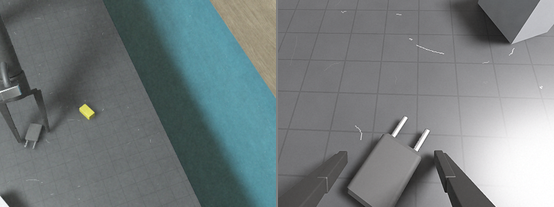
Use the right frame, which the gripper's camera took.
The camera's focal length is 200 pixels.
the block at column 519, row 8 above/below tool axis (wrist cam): Up by 11.2 centimeters.
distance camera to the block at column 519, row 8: 16.7 centimeters.
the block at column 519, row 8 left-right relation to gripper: Right.
